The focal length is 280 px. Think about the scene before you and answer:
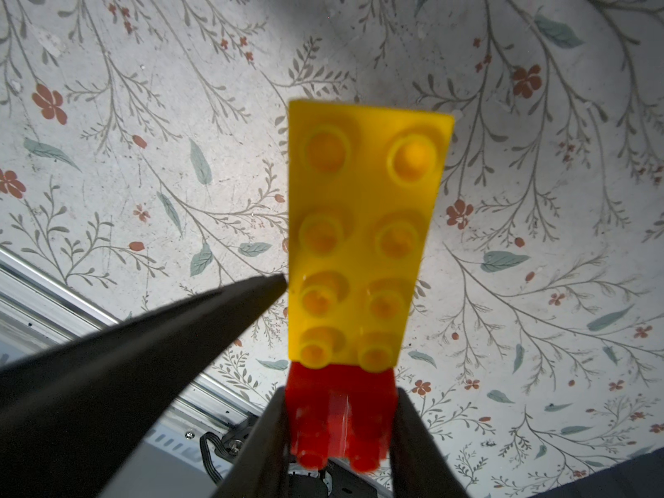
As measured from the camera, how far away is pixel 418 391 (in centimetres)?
26.5

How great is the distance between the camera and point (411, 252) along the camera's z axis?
0.209 ft

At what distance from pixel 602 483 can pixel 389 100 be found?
0.501 metres

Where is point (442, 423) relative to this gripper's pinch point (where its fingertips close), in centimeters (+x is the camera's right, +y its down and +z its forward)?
(11.0, 12.0, 19.2)

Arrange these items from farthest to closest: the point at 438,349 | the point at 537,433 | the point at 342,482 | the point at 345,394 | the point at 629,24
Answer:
the point at 342,482, the point at 537,433, the point at 438,349, the point at 629,24, the point at 345,394

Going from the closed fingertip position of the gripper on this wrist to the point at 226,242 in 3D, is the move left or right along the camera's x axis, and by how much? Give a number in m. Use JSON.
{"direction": "left", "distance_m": 0.078}

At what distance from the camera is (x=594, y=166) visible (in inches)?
6.47

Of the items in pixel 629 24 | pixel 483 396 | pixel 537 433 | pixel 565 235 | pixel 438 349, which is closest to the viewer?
pixel 629 24

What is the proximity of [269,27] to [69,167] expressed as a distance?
0.490ft

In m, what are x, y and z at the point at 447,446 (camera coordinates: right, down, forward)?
(0.127, 0.202, 0.305)

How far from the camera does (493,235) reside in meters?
0.189

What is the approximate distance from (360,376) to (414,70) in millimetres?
145

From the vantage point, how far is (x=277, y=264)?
207 millimetres

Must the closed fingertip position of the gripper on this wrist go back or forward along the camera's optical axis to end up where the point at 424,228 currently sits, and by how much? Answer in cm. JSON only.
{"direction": "back", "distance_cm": 3.4}

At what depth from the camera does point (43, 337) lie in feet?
0.814

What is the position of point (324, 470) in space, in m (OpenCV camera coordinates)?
(-0.008, 0.238, 0.326)

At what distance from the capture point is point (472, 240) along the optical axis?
191 millimetres

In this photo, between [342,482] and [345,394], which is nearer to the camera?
[345,394]

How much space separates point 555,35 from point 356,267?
0.167m

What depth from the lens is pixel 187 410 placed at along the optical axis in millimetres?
289

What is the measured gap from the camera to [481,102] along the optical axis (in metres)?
0.152

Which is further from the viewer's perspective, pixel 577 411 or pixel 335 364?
pixel 577 411

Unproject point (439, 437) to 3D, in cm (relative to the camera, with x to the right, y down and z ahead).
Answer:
(11.6, 18.8, 29.8)

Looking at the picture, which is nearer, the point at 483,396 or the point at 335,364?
the point at 335,364

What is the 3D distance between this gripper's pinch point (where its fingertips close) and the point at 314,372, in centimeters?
2.4

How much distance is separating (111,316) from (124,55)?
0.184m
